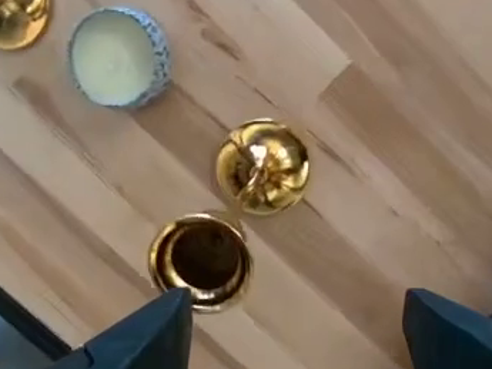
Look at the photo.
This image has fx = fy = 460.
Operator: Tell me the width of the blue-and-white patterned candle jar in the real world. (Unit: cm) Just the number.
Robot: 6.4
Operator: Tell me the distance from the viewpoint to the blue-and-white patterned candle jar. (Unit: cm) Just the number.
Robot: 29.1
